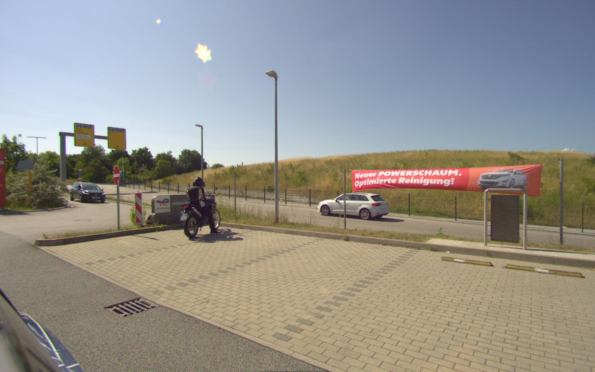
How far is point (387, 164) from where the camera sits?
39.1m

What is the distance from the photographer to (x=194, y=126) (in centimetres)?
1782

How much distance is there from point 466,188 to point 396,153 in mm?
45220

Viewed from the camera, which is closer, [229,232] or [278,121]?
[229,232]

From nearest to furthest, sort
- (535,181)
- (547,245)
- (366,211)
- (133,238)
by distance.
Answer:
1. (547,245)
2. (535,181)
3. (133,238)
4. (366,211)

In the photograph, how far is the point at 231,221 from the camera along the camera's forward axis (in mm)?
11109

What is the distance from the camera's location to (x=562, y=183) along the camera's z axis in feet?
22.6

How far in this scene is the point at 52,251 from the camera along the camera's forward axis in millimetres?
7041

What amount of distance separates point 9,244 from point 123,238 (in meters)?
2.67

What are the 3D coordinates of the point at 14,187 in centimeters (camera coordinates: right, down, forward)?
(-1837, 13, 2042)

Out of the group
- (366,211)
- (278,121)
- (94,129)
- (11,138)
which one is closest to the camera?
(278,121)

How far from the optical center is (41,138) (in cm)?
5075

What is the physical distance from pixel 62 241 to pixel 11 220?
9.61 m

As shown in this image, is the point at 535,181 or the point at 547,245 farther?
the point at 535,181

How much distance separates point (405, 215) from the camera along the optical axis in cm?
1854

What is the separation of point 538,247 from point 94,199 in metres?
29.8

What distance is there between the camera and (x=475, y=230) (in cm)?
1366

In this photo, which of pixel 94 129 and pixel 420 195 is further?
pixel 94 129

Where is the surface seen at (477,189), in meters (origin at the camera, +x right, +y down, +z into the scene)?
(4.59, 0.10, 7.71)

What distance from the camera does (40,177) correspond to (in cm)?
2101

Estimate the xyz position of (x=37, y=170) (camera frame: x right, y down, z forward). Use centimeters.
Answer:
(-1808, -95, 2185)

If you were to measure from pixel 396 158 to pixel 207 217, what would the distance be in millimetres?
35471

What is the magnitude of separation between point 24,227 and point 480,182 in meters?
15.6
